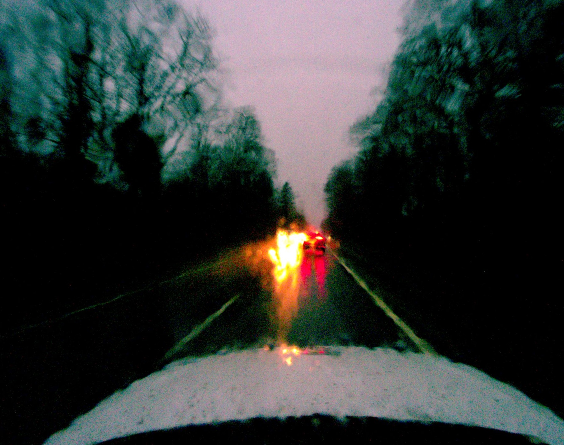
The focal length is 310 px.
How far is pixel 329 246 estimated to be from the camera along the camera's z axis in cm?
2090

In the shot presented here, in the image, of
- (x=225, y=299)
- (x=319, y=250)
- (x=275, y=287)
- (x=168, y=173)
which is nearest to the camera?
(x=225, y=299)

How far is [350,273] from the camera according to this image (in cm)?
1151

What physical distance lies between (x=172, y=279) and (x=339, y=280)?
20.1 ft

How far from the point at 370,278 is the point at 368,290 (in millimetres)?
2135

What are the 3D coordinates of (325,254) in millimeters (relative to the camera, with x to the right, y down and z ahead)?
(2970, 2192, 20768)

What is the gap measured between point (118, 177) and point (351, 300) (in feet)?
64.1

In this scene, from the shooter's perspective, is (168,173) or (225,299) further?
(168,173)

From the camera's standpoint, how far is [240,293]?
24.8ft

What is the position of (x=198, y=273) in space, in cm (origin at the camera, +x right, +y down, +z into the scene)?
(-358, 219, 1355)

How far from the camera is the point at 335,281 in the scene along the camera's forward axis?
9.43 metres

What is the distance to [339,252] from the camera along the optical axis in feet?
68.5

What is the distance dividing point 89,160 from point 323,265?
14.7 m

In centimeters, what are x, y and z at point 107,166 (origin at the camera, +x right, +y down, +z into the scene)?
(-913, -291, 1701)

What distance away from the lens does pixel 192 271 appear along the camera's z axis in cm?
1346

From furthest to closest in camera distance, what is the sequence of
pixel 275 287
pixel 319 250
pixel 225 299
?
pixel 319 250
pixel 275 287
pixel 225 299

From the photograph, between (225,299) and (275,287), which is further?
(275,287)

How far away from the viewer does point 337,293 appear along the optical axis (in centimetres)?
750

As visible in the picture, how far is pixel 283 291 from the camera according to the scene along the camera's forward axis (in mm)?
7763

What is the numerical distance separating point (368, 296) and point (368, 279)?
265 cm

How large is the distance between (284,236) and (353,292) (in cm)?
3640

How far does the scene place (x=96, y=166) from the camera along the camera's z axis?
17.1 metres
